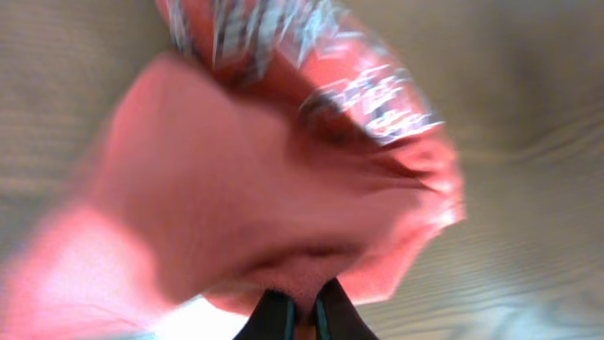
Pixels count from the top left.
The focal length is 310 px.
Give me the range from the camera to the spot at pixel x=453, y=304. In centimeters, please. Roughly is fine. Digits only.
35
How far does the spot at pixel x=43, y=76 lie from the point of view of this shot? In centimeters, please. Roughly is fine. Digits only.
23
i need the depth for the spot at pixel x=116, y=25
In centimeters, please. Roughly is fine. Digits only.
24
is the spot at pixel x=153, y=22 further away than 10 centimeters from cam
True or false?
True.
